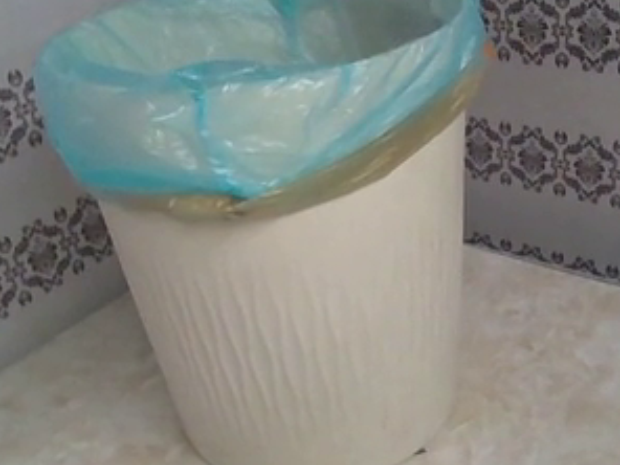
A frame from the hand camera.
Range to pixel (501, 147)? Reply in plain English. Approximately 0.826 m.
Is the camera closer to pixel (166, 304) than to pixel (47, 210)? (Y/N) Y
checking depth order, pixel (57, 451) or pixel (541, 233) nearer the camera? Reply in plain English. I'd say pixel (57, 451).
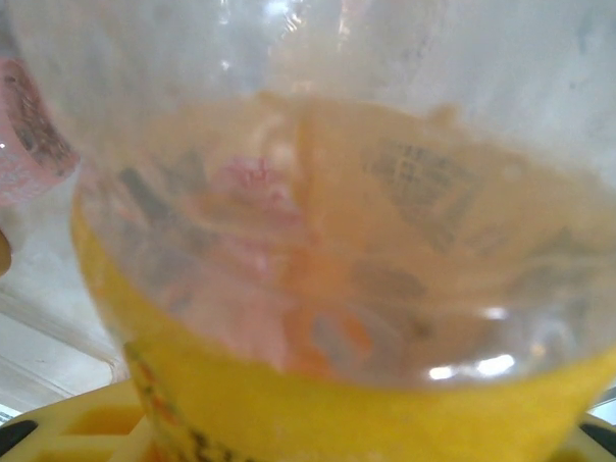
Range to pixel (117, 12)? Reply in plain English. Approximately 0.220 m.
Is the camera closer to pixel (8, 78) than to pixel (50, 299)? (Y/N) Y
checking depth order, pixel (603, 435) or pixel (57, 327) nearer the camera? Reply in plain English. I'd say pixel (603, 435).
